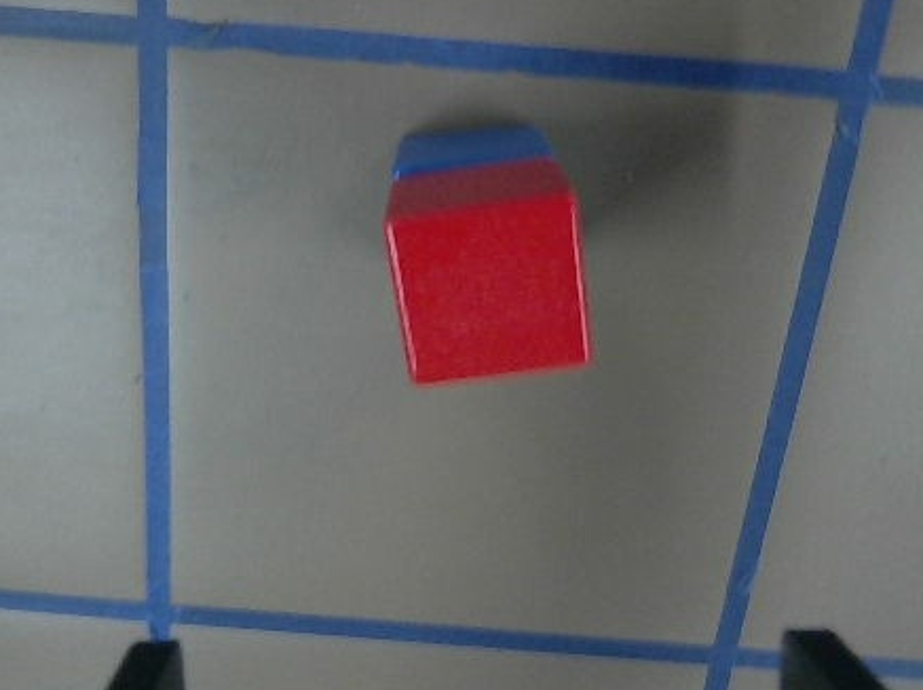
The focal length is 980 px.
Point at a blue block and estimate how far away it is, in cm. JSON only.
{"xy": [448, 148], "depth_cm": 31.5}
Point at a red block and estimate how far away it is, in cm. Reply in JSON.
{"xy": [486, 241], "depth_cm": 25.6}
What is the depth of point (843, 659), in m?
0.13
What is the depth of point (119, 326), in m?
0.36
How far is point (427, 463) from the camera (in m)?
0.38
